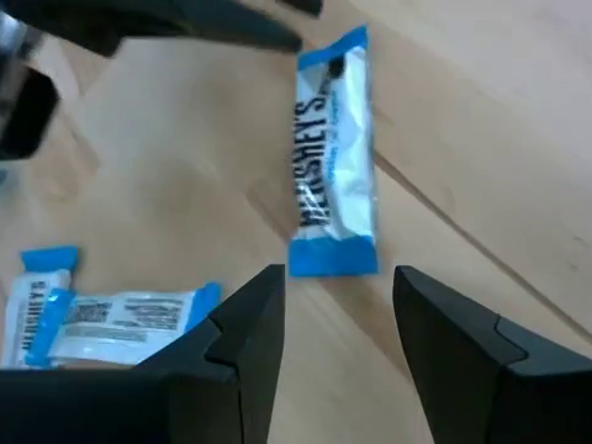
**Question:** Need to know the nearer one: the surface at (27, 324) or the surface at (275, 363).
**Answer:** surface at (275, 363)

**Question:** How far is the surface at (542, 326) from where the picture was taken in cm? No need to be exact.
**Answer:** 11

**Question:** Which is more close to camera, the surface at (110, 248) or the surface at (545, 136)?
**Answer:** surface at (545, 136)

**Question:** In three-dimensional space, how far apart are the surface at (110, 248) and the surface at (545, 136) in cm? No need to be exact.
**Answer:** 18

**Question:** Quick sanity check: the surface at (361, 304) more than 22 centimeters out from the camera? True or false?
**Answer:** false

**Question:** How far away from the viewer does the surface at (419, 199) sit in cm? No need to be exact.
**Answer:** 13

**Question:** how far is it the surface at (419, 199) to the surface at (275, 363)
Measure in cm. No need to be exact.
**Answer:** 7

